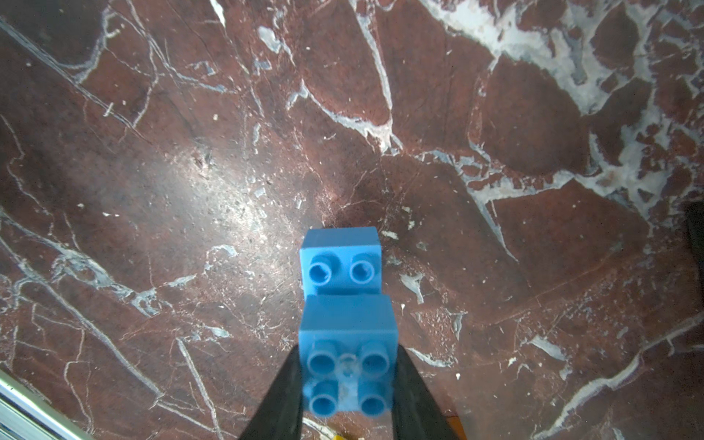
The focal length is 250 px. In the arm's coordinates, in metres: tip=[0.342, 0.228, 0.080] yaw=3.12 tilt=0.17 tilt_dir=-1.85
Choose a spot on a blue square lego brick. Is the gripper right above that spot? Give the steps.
Blue square lego brick: pixel (341, 252)
Going straight down, the gripper lands at: (347, 357)
Offset right in the image ≈ -0.002 m
Offset up in the image ≈ 0.036 m
Image right, in the arm's axes = (cos(yaw), sin(yaw)) = (cos(3.12), sin(3.12)) = (-1.000, 0.022)
Image up, in the arm's axes = (-sin(yaw), cos(yaw)) = (-0.022, -1.000)
Move = offset right × image right + offset up × image up = -0.002 × (-1.000, 0.022) + 0.036 × (-0.022, -1.000) = (0.001, -0.036) m
Target = tip + move = (0.342, 0.228) + (0.001, -0.036) = (0.343, 0.192) m
Distance to move = √(0.001² + (-0.036)²) = 0.036 m
Lined up (within 0.02 m)? 0.036 ≥ 0.02, so no
